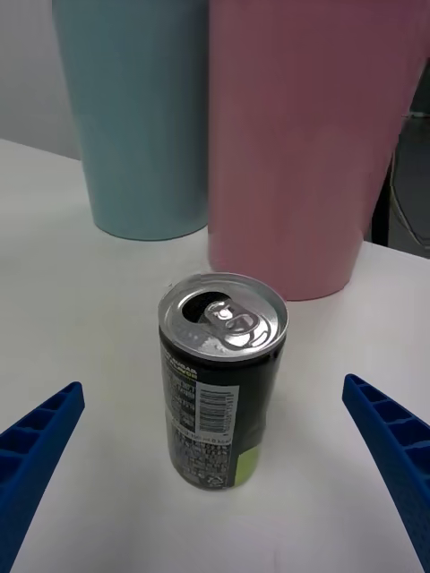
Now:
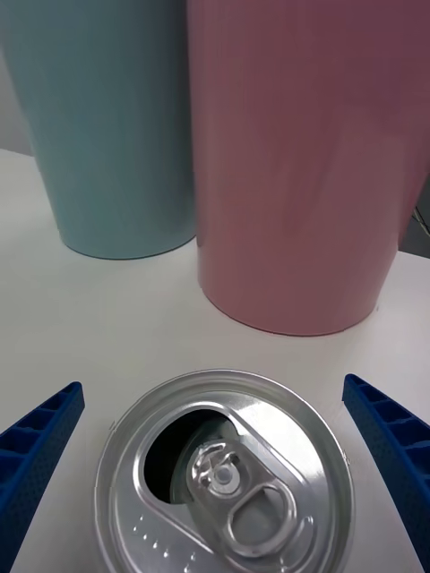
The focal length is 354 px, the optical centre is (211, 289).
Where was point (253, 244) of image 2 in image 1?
[253, 224]
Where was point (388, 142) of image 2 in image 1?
[350, 149]
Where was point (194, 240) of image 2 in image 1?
[205, 228]
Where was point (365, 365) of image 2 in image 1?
[337, 321]
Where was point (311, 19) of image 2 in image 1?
[294, 65]
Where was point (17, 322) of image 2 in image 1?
[63, 284]
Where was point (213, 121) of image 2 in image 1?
[226, 130]
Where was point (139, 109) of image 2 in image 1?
[166, 119]
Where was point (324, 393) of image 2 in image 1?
[304, 338]
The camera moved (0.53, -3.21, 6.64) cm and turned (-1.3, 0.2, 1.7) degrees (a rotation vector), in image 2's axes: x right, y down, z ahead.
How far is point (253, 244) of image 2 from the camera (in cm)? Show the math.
Same point in image 1: (253, 224)
Lens distortion: small
Corrected for the turn = (253, 224) rotated by (1.3, -0.2, -1.7) degrees = (250, 214)
Shift in y = 214 - 244 = -30 px
Pixels from centre = 214 - 289 = -75 px
Depth = (focal length × move down - pixels from centre × move ahead) / shift = (354 × (-3.21) - (-75) × 6.64) / (-30) = (-1136.34 - (-498)) / (-30) = -638.34 / (-30) = 21.3 cm
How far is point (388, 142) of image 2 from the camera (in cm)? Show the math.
Same point in image 1: (350, 149)
Lens distortion: small
Corrected for the turn = (350, 149) rotated by (1.3, -0.2, -1.7) degrees = (346, 136)
Shift in x = 346 - 388 = -42 px
Pixels from centre = 346 - 211 = 135 px
Depth = (focal length × move right - pixels from centre × move ahead) / shift = (354 × 0.53 - 135 × 6.64) / (-42) = (187.62 - 896.4) / (-42) = -708.78 / (-42) = 16.9 cm
